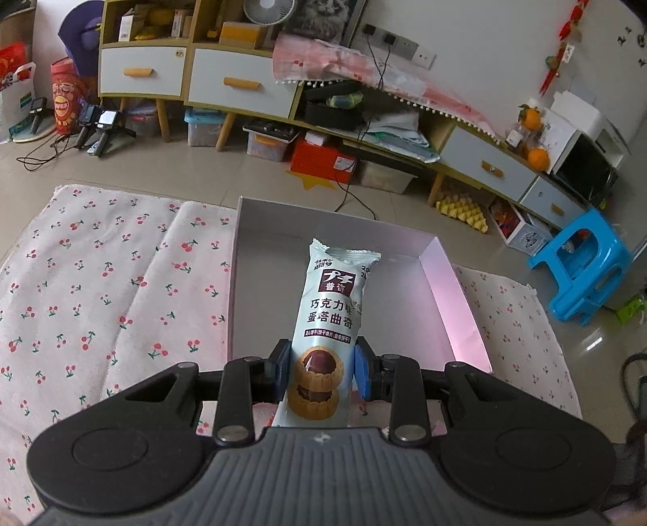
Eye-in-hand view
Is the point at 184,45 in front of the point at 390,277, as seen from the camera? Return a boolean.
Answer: False
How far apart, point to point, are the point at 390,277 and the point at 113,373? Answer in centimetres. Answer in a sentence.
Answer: The distance is about 30.7 centimeters.
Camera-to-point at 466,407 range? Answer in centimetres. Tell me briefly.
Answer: 6.7 centimeters from the camera.
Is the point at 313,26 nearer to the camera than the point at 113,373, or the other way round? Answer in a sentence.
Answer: Pretty sure it's the point at 113,373.
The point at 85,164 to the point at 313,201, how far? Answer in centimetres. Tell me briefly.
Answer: Straight line: 85.2 centimeters.
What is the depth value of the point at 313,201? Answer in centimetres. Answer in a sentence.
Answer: The depth is 95.9 centimeters.
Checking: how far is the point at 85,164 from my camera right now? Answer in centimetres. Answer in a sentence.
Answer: I'd estimate 77.1 centimeters.
